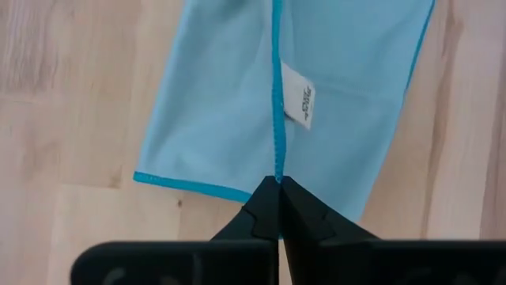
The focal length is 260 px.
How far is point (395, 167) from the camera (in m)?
0.199
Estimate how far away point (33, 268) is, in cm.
19.1
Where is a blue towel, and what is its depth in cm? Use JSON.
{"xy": [222, 137], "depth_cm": 18.6}
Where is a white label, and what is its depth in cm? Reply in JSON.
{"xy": [299, 92], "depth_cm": 18.8}
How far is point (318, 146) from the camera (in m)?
0.195
